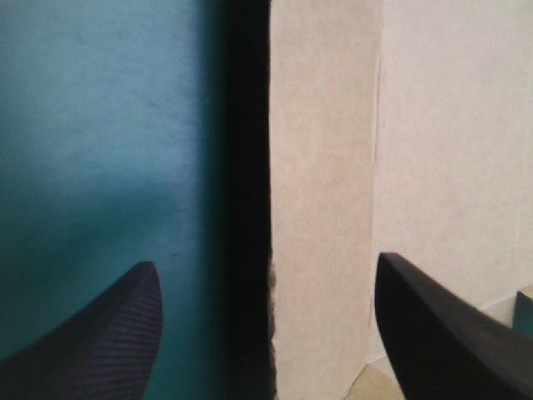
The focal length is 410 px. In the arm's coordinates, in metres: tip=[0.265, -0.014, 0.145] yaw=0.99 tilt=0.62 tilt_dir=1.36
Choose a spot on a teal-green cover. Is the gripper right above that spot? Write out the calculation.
Teal-green cover: at (112, 146)
Going straight down, the gripper lands at: (172, 232)
Error right in the image: about -0.022 m
Error up in the image: about 0.039 m
Image right, in the arm's axes = (cos(yaw), sin(yaw)) = (cos(0.99), sin(0.99)) = (0.549, 0.836)
Image up, in the arm's axes = (-sin(yaw), cos(yaw)) = (-0.836, 0.549)
Move = error right * image right + error up * image up = -0.022 * (0.549, 0.836) + 0.039 * (-0.836, 0.549) = (-0.045, 0.003) m
Goal = tip + move = (0.265, -0.014) + (-0.045, 0.003) = (0.220, -0.011) m
Distance to move = sqrt((-0.045)^2 + 0.003^2) = 0.045 m
Lined up (within 0.02 m)? 0.045 >= 0.02, so no
